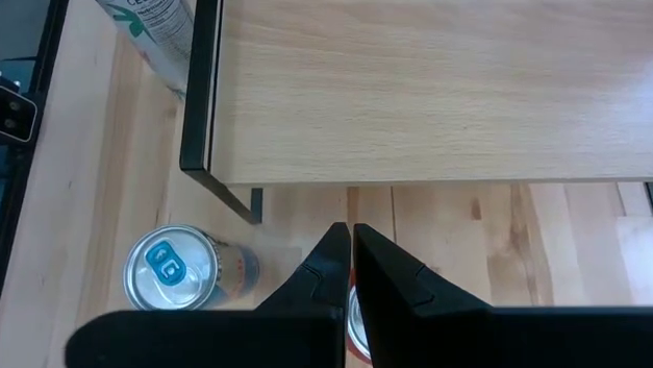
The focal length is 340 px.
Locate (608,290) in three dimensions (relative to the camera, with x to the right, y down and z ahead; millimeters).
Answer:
(268, 101, 318)

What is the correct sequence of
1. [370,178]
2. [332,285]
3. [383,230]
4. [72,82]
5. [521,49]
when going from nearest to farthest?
[332,285], [370,178], [521,49], [383,230], [72,82]

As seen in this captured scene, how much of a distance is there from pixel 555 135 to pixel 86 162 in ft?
1.335

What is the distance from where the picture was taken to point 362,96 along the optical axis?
20.2 cm

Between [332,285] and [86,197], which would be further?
[86,197]

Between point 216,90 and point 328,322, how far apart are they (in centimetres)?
19.2

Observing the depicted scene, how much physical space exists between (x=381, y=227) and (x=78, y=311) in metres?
0.293

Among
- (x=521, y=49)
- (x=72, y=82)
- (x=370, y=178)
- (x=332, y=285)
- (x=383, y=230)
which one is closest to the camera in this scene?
(x=332, y=285)

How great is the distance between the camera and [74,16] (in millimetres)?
384

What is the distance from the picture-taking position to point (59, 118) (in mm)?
352

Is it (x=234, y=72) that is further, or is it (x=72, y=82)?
(x=72, y=82)

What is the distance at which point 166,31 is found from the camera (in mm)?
254

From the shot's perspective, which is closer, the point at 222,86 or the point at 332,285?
the point at 332,285

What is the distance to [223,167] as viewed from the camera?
0.624ft

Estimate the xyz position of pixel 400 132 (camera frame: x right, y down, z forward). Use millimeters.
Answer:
(43, -30, 196)

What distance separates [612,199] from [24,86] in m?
0.629

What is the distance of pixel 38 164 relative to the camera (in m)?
0.339

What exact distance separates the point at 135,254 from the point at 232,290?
0.066 m

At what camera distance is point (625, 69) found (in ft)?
0.683

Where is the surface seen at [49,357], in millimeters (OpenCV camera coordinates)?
(-247, 154, 297)

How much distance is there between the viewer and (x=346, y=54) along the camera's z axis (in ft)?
0.682

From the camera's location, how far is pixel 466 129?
0.647 ft

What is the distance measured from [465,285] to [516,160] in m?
0.167
